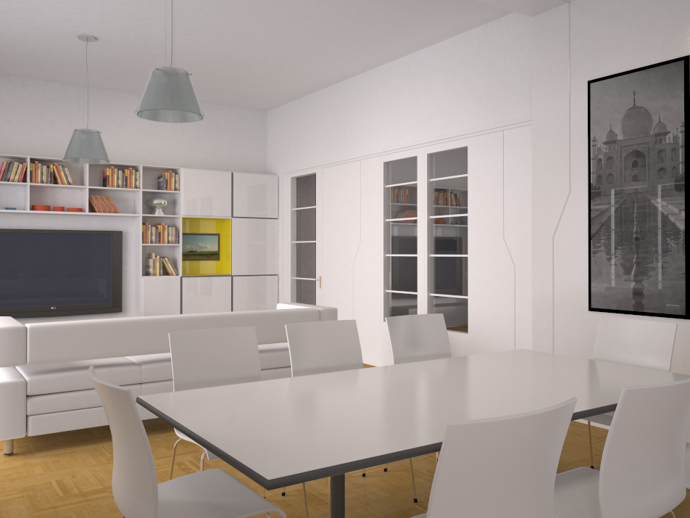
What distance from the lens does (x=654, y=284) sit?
4516 millimetres

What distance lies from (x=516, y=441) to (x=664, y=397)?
657 millimetres

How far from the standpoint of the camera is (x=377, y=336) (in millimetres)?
7511

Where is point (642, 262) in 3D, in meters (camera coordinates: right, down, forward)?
(2.12, 0.02, 4.59)

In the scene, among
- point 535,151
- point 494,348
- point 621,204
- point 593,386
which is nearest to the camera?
point 593,386

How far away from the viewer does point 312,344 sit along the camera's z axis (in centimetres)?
366

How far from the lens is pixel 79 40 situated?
656 centimetres

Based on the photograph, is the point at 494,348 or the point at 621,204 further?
the point at 494,348

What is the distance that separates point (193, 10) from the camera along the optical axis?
226 inches

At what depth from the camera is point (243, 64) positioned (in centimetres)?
740

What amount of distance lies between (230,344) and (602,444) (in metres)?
2.75

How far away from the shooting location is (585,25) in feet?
16.3

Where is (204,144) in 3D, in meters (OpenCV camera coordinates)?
(-2.03, -1.65, 9.28)

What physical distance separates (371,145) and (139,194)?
318 centimetres

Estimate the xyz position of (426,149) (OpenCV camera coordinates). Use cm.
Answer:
(86, -116, 678)

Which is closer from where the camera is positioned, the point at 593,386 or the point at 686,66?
the point at 593,386

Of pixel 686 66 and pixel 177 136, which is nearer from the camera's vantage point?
pixel 686 66

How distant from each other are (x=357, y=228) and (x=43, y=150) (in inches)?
161

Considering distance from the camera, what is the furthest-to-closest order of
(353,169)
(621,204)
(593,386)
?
(353,169) → (621,204) → (593,386)

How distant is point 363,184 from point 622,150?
3528mm

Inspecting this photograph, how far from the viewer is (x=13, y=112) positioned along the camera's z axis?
25.9 feet

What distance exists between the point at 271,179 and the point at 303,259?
4.17 feet

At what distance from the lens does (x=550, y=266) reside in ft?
17.3
